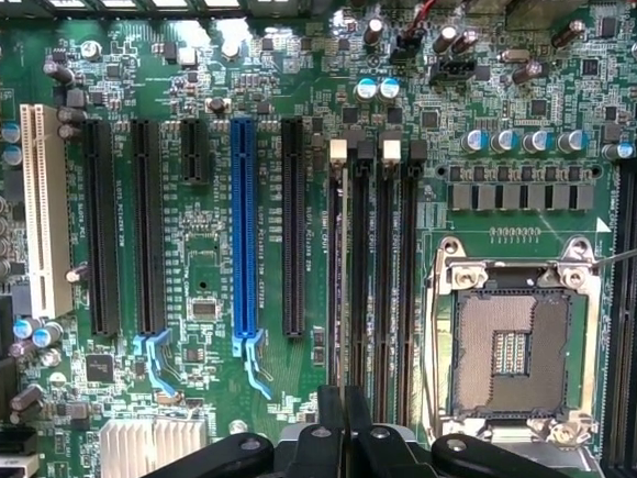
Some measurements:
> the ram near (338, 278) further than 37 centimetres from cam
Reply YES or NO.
NO.
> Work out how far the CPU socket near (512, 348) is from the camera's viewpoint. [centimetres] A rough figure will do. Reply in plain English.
Roughly 19 centimetres.
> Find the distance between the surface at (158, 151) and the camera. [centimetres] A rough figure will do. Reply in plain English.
Roughly 18 centimetres.
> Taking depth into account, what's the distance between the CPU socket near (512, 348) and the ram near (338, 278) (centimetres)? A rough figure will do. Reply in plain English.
roughly 8 centimetres
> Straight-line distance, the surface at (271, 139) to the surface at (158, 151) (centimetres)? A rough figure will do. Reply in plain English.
Around 5 centimetres, point to point.
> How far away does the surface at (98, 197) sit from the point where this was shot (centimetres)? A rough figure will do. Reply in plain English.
The camera is 18 centimetres from the surface at (98, 197).
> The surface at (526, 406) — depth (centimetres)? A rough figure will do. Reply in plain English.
It's 19 centimetres away.
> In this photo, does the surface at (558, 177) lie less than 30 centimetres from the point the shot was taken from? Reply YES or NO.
YES.
